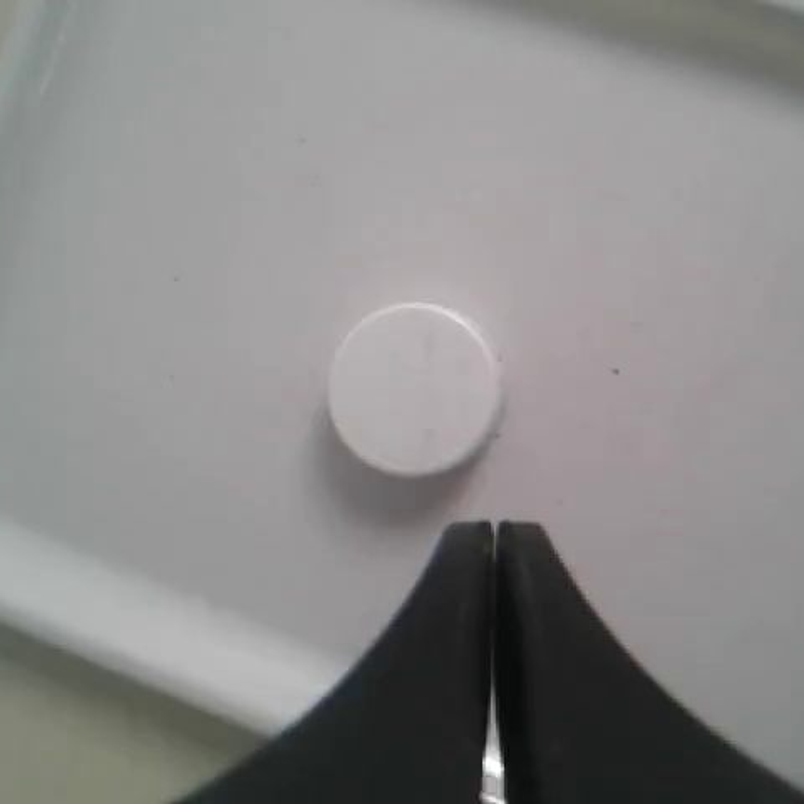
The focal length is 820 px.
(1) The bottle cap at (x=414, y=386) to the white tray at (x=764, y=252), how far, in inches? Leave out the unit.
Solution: 3.5
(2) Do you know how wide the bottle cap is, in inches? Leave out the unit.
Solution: 1.7
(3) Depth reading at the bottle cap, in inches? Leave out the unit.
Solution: 7.8
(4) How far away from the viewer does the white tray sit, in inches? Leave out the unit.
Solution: 7.6
